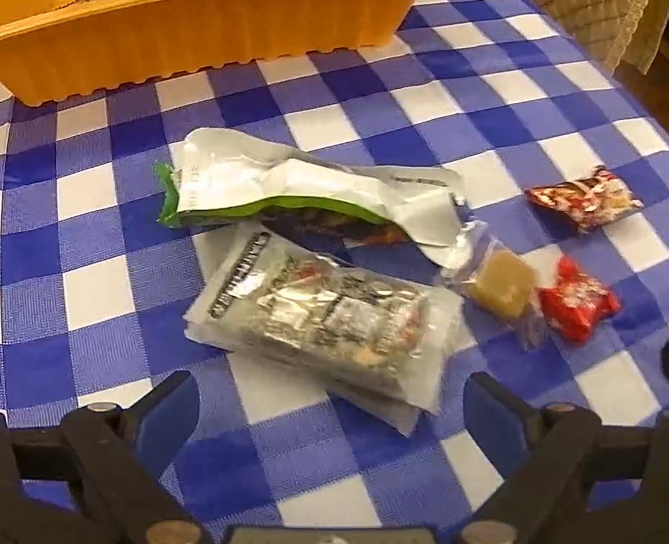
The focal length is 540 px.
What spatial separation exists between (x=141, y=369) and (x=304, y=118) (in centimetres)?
13.9

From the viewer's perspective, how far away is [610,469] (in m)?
0.08

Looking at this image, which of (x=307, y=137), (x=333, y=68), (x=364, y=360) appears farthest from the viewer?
(x=333, y=68)

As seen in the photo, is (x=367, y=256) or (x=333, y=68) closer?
(x=367, y=256)

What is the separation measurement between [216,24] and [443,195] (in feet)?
0.47

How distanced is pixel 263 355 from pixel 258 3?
16.8cm

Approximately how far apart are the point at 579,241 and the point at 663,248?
0.152 feet

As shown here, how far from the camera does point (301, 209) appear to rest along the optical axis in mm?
195

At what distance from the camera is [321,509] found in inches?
6.15

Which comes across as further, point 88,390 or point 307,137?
point 307,137

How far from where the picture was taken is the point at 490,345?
0.617 feet

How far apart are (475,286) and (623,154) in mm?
133

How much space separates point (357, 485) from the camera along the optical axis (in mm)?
161

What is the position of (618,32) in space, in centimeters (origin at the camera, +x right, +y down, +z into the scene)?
(41.9, -34.6, 65.5)

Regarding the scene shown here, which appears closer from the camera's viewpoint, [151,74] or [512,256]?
[512,256]

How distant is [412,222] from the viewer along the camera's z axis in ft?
0.64

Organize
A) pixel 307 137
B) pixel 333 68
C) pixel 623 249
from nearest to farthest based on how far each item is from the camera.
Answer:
pixel 623 249, pixel 307 137, pixel 333 68

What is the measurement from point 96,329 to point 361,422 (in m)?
0.10

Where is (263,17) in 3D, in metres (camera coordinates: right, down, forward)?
(-0.036, -0.126, 0.246)

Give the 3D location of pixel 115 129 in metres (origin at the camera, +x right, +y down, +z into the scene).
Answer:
(-0.109, -0.070, 0.245)

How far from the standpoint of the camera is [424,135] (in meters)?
0.24

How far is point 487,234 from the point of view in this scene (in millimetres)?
209

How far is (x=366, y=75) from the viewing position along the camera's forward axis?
271 mm
